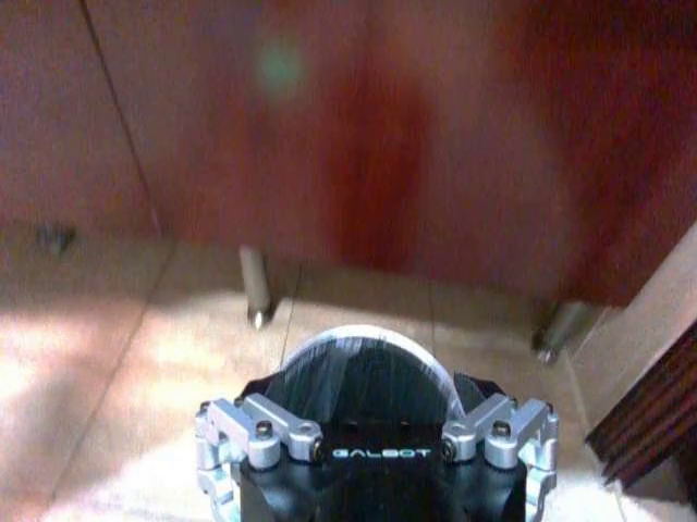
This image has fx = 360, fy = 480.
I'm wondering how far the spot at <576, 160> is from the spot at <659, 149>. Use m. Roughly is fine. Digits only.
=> 0.09
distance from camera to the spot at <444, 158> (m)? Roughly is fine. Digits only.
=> 0.45
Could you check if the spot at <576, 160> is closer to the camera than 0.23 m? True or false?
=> False.
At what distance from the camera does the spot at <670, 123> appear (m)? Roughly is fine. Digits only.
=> 0.39
